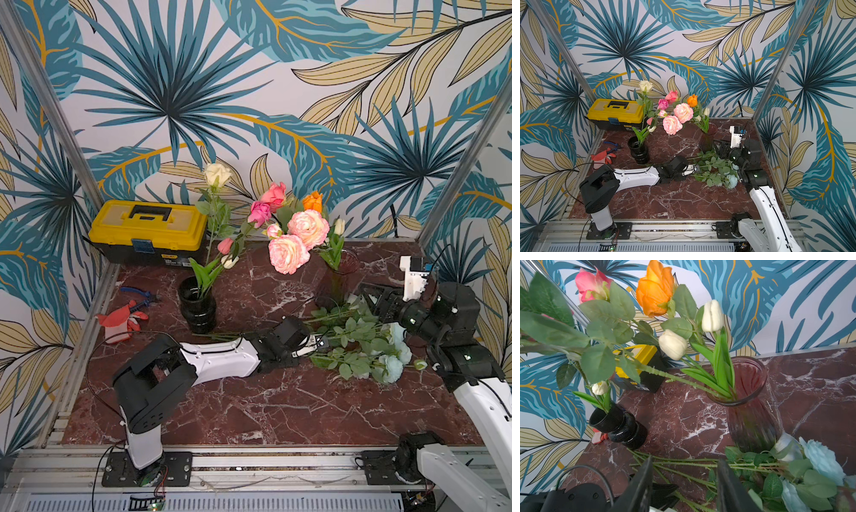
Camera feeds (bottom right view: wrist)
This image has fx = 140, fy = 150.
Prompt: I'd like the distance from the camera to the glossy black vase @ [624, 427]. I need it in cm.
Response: around 47.9 centimeters

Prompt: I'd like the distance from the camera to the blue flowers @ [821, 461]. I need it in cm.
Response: around 21.9 centimeters

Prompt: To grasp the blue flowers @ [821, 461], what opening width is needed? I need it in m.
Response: around 0.038 meters

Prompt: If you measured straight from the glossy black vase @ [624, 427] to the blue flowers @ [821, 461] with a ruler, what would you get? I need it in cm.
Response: around 48.8 centimeters

